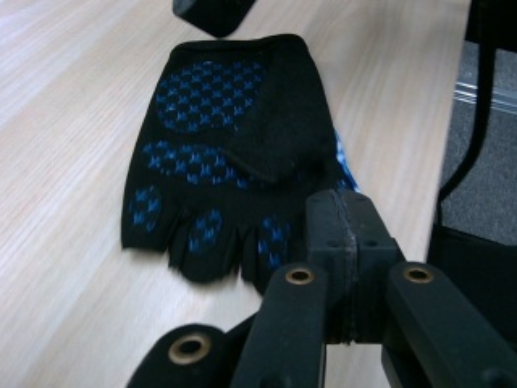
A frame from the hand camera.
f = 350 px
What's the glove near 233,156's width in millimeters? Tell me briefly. Just about 85 millimeters.
